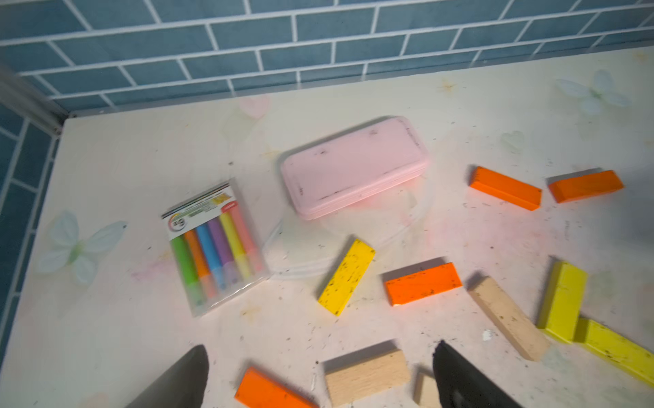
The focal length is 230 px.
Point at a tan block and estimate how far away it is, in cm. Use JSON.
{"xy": [366, 376], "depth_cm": 24.6}
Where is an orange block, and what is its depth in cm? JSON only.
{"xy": [269, 392], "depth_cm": 24.1}
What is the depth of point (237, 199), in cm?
32.6
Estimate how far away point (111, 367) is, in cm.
26.3
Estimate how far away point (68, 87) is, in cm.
37.0
